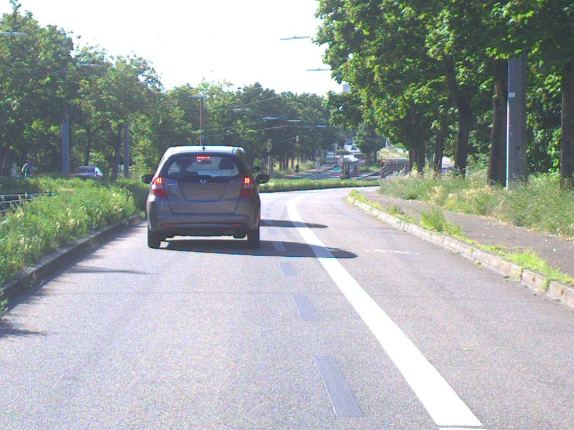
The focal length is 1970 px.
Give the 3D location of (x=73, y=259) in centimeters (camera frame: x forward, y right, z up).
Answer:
(2374, -257, -54)

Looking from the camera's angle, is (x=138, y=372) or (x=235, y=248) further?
(x=235, y=248)

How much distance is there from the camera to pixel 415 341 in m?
15.2

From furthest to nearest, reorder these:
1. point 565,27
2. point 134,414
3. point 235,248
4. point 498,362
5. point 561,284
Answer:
point 565,27 > point 235,248 > point 561,284 > point 498,362 > point 134,414

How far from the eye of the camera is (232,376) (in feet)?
42.0

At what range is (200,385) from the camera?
1229 cm

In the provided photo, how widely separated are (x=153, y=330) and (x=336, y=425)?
5388 millimetres

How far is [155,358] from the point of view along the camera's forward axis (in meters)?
13.9

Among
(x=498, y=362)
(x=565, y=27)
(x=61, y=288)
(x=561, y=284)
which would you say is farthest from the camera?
(x=565, y=27)

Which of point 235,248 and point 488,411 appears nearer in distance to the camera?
point 488,411

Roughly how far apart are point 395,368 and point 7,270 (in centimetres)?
661

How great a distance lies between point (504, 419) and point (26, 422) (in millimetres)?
2657

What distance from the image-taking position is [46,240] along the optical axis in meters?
23.1

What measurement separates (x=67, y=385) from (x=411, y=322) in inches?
211

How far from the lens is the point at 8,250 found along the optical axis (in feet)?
64.5

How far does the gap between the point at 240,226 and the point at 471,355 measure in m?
13.9

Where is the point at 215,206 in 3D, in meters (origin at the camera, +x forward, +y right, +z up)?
(28.09, -1.02, 0.12)

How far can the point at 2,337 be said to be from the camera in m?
15.3

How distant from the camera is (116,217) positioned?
33.4 m

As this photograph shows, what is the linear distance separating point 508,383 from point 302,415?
2.21 metres

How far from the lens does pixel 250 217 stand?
28125 mm

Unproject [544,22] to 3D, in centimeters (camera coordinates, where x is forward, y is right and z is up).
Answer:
(3474, 453, 337)

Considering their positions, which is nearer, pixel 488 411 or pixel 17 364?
pixel 488 411
